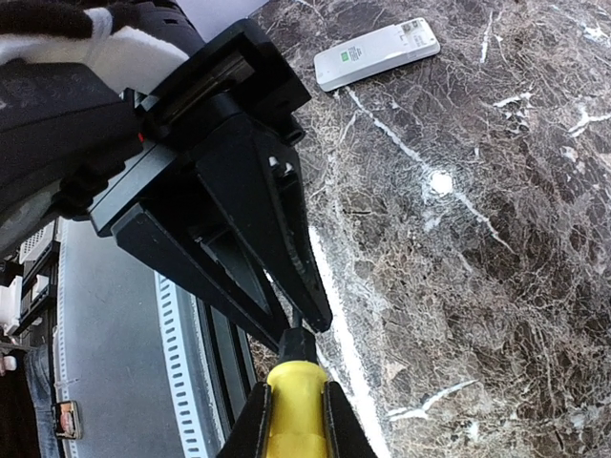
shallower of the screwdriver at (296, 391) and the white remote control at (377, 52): the screwdriver
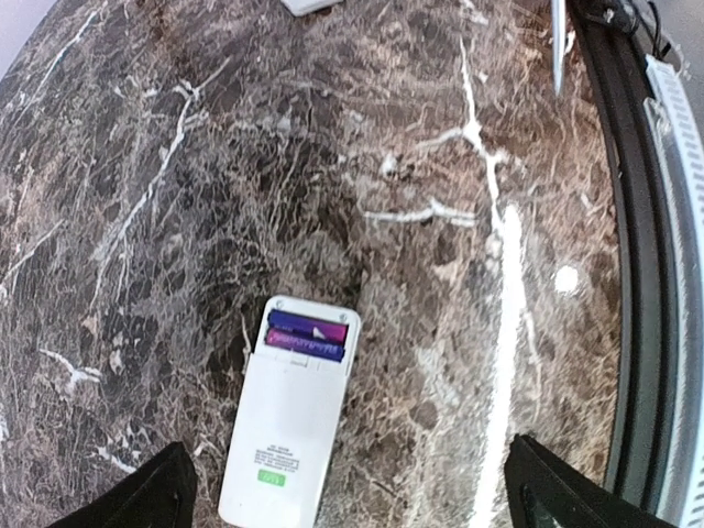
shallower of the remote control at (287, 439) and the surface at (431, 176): the remote control at (287, 439)
